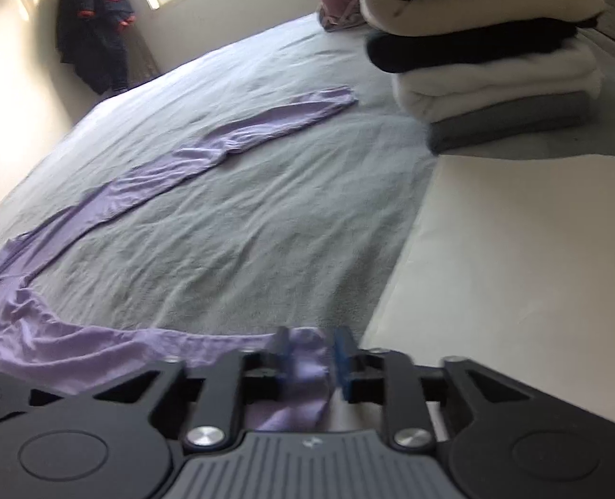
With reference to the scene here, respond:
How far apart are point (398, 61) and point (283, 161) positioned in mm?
151

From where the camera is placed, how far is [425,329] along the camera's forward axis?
0.15 metres

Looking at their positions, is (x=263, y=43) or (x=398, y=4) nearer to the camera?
(x=398, y=4)

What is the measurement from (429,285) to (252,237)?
13.9cm

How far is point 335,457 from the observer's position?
1.98 inches

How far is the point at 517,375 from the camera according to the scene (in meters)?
0.11

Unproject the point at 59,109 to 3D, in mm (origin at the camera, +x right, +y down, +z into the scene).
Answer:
(-1864, -1048, 2019)

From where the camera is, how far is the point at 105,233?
1.239ft

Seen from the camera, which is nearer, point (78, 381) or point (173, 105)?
point (78, 381)

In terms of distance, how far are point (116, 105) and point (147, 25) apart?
138.6cm

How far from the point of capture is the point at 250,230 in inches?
10.41

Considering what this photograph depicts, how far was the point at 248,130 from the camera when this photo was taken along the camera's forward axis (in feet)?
1.40

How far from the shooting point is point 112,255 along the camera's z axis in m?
0.33

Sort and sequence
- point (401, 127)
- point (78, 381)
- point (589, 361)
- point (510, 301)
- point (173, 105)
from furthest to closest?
point (173, 105), point (401, 127), point (78, 381), point (510, 301), point (589, 361)

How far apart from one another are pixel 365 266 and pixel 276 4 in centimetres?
263.1

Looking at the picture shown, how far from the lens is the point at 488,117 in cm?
23.3

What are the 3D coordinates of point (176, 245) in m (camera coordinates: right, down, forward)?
(-0.113, -0.003, 0.291)

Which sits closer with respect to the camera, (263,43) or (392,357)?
(392,357)

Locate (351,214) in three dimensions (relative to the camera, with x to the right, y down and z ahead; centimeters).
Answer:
(2.9, -2.3, 23.2)

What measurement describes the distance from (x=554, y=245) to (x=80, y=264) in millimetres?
437

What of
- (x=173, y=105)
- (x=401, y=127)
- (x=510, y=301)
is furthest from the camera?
(x=173, y=105)

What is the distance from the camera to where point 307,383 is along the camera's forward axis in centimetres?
13.1

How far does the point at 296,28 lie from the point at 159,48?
76.67 inches
